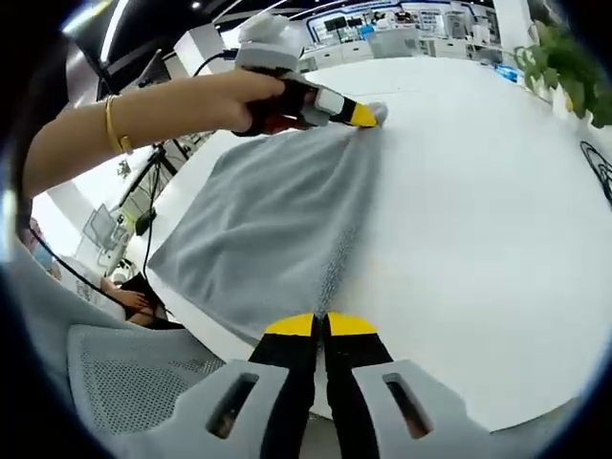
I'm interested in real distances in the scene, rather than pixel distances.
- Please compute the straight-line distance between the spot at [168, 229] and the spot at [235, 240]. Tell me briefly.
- About 10.6 inches apart.
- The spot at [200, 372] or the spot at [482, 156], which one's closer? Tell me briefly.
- The spot at [200, 372] is nearer.
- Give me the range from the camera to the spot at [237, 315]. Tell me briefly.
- That's 7.0 inches.
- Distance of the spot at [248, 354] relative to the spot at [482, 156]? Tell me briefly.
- 14.2 inches or so.
